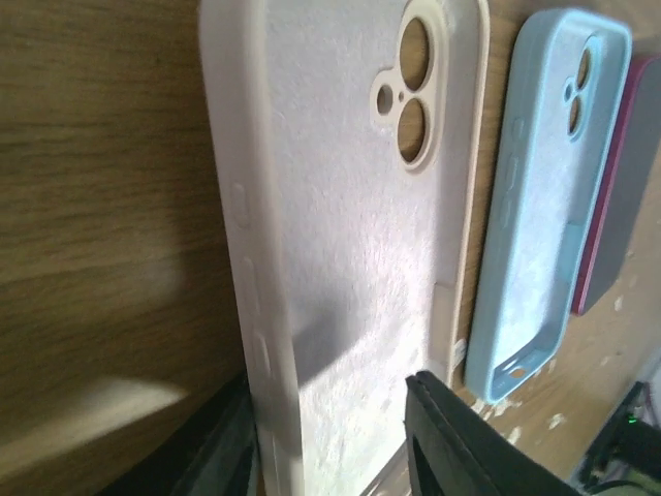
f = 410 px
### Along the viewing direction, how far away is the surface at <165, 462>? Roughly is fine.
6 centimeters.

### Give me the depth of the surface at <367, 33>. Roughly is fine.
8 centimeters.

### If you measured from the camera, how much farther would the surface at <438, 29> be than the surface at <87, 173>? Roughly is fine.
4 centimeters.

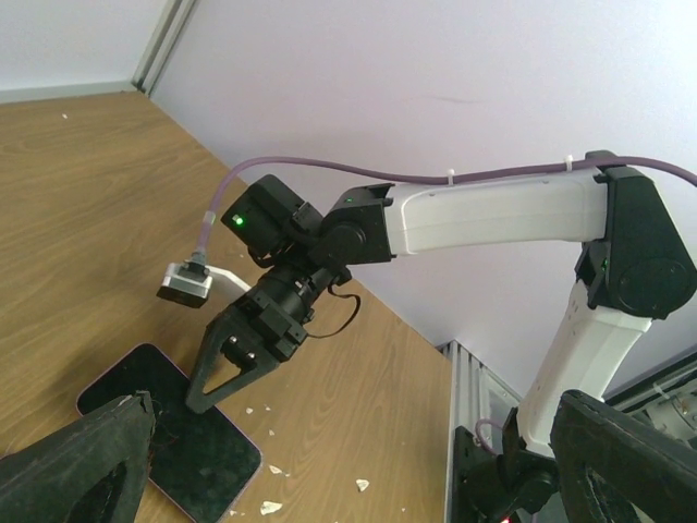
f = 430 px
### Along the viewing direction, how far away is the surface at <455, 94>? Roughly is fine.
63 centimeters.

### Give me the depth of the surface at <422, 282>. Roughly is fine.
78 centimeters.

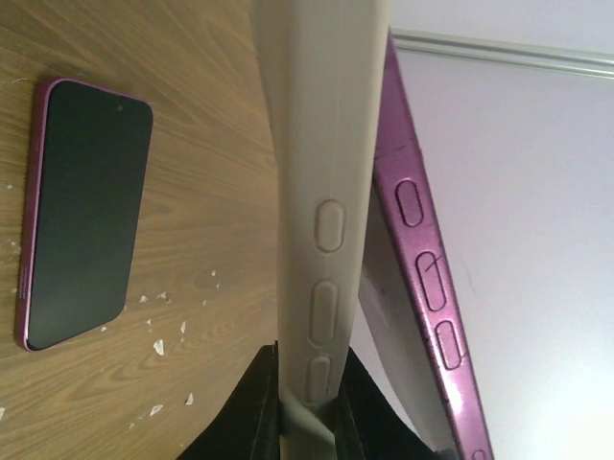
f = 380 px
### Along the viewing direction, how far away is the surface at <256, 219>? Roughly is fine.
46 centimeters.

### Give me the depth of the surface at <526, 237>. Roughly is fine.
68 centimeters.

